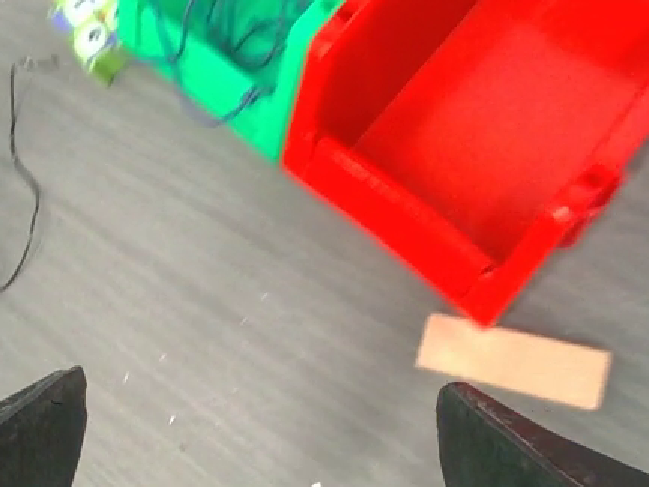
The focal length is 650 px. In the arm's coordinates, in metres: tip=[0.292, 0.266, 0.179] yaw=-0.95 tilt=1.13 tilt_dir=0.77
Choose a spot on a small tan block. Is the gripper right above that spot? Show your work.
Small tan block: at (511, 361)
Where the gripper would land: (368, 428)
Gap right in the picture ≈ 0.063 m
Gap up in the picture ≈ 0.026 m
Picture right, in the arm's axes = (cos(yaw), sin(yaw)) = (cos(-0.95), sin(-0.95)) = (0.582, -0.813)
Picture up, in the arm's axes = (-sin(yaw), cos(yaw)) = (0.813, 0.582)
Move = gap right * picture right + gap up * picture up = 0.063 * (0.582, -0.813) + 0.026 * (0.813, 0.582) = (0.058, -0.036) m
New position = tip + move = (0.292, 0.266) + (0.058, -0.036) = (0.350, 0.230) m
Length of the move = sqrt(0.058^2 + (-0.036)^2) = 0.068 m
Lined up (within 0.02 m)? 0.068 >= 0.02, so no
